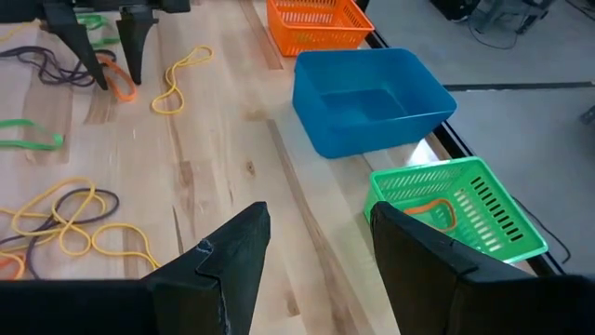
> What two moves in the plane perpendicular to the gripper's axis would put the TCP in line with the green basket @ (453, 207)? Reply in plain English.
The sideways and vertical offset from the gripper's axis to the green basket @ (453, 207) is 0.176 m to the right and 0.118 m down.
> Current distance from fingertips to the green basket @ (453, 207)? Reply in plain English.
Measured from the fingertips, the green basket @ (453, 207) is 0.307 m away.
